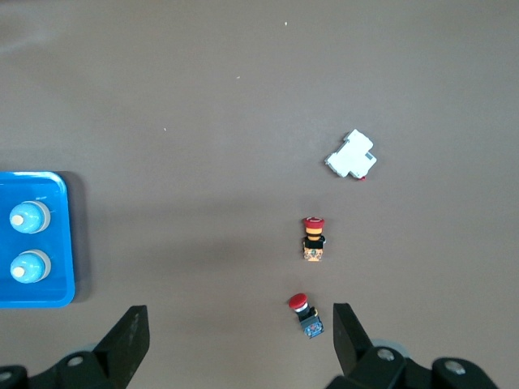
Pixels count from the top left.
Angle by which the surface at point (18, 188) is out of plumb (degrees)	89
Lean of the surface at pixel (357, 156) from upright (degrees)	89
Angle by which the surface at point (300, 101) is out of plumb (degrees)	90
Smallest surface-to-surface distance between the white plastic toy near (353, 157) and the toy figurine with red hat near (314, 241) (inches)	3.3
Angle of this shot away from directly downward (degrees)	6
